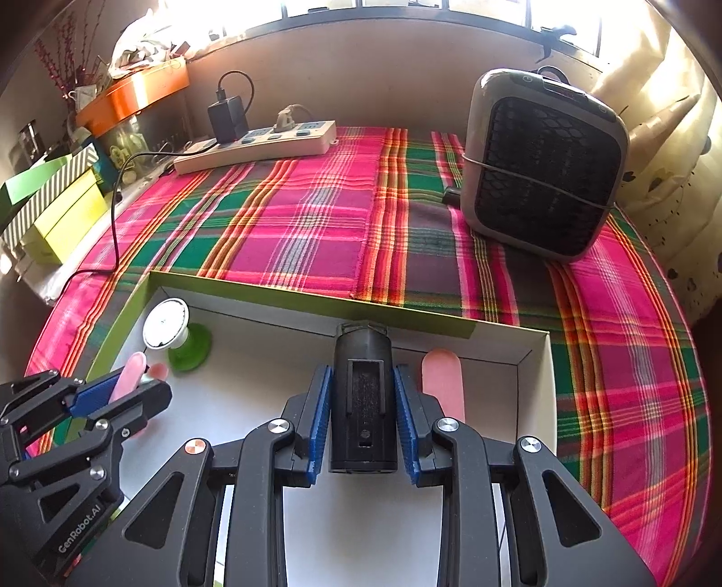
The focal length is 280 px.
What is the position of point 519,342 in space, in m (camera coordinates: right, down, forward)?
(0.077, 0.019, 0.118)

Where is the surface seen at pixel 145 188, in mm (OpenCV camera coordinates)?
(-371, -200, 345)

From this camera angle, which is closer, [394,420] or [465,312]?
[394,420]

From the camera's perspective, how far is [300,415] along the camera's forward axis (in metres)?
0.09

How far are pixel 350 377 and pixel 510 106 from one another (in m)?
0.17

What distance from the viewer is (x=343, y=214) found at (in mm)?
224

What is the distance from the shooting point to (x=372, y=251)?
0.20 meters

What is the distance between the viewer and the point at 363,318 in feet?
0.43

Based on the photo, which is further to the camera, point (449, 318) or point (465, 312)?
point (465, 312)

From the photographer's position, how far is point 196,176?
32.3 centimetres

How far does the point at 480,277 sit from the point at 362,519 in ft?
0.53

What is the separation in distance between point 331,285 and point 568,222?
0.17 meters

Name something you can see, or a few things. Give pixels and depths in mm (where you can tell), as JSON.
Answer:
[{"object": "grey fan heater", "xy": [542, 167], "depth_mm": 133}, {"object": "orange tray", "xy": [131, 95]}]

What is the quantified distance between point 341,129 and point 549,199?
1.112 ft

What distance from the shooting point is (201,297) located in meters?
0.16

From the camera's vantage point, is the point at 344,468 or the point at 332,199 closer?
the point at 344,468

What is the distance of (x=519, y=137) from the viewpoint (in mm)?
127

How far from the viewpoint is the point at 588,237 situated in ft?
0.47
